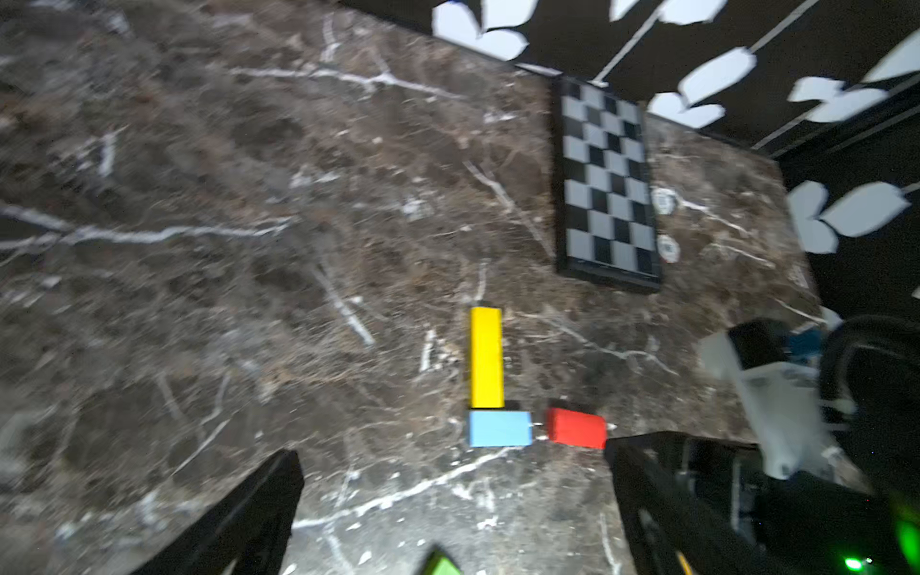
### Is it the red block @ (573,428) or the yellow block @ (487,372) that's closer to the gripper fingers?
The yellow block.

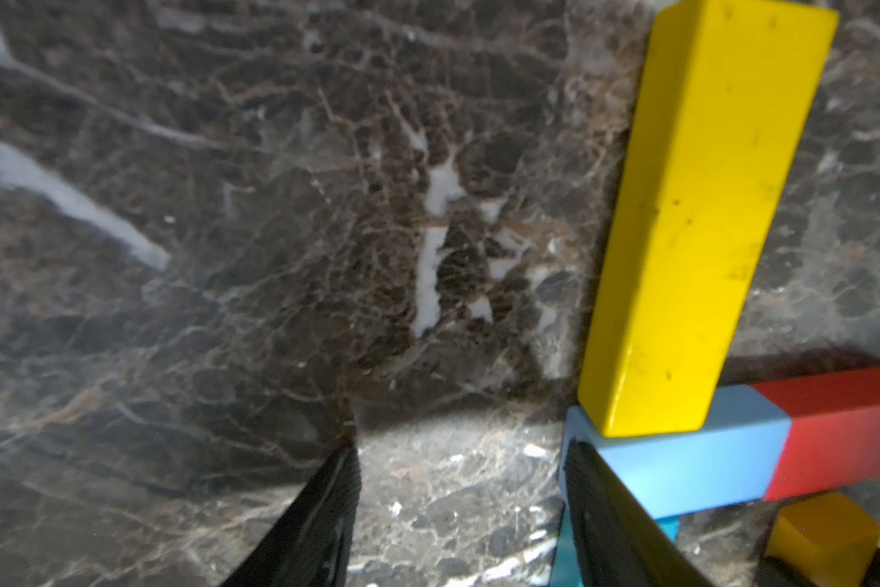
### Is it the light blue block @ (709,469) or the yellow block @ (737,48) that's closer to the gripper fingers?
The light blue block.

